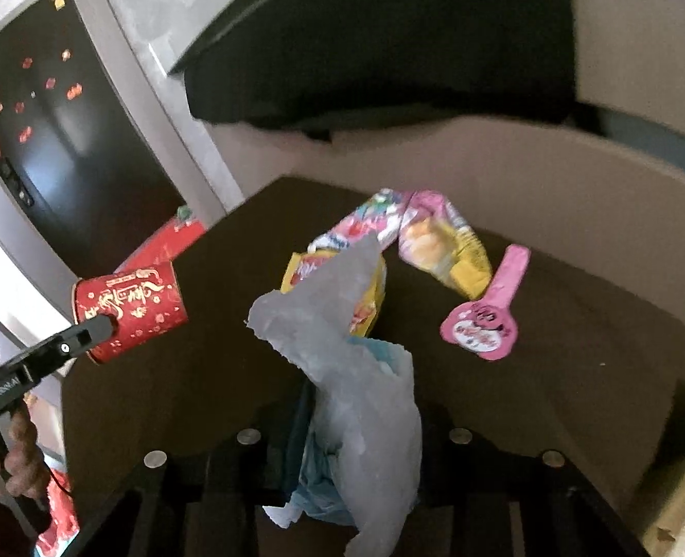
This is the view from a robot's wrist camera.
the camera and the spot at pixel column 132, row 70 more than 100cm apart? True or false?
False
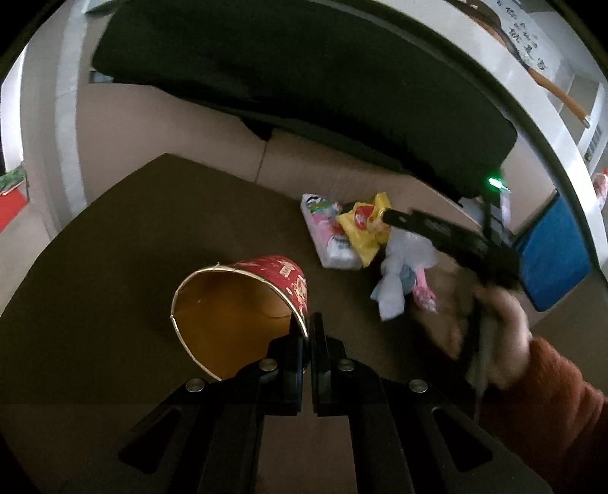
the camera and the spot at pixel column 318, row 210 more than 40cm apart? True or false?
False
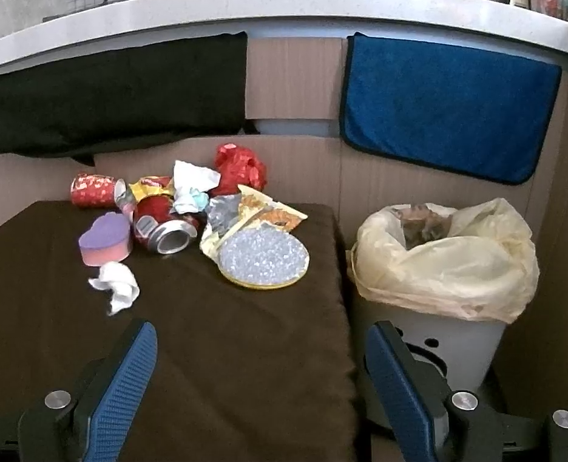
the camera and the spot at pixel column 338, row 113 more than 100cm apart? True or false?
False
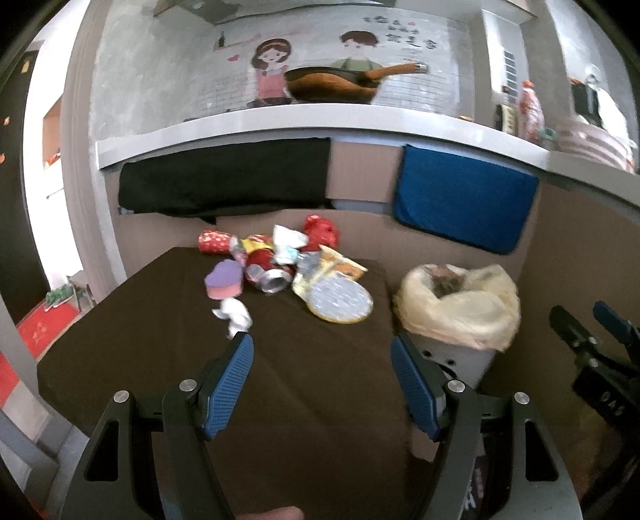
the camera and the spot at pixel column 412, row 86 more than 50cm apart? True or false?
True
